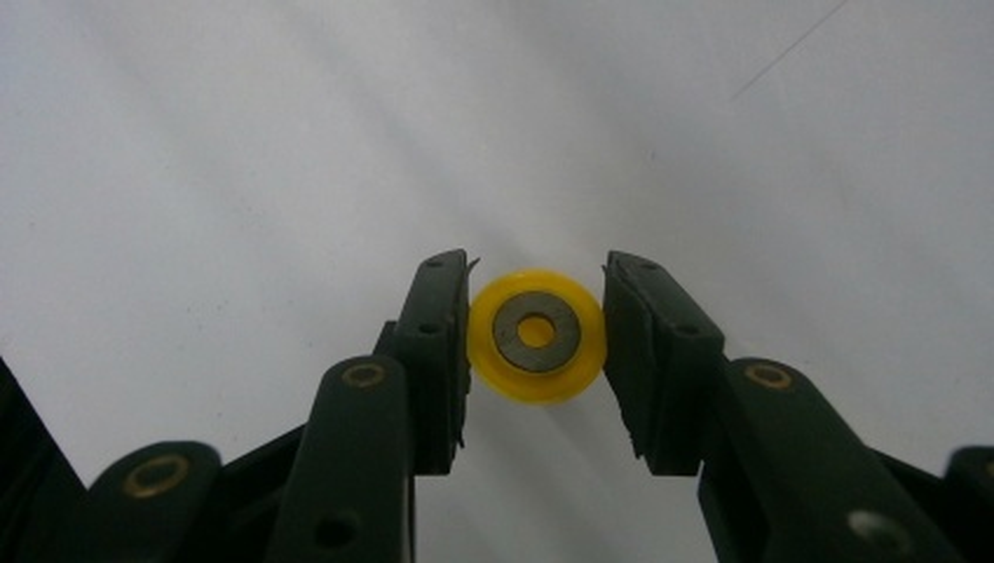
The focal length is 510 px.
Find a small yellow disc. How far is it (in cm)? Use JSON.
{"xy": [533, 385], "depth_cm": 8.9}
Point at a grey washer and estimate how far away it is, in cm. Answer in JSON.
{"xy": [535, 303], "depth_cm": 8.9}
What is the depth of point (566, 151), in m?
0.147
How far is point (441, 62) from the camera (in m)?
0.154
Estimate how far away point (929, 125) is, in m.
0.141
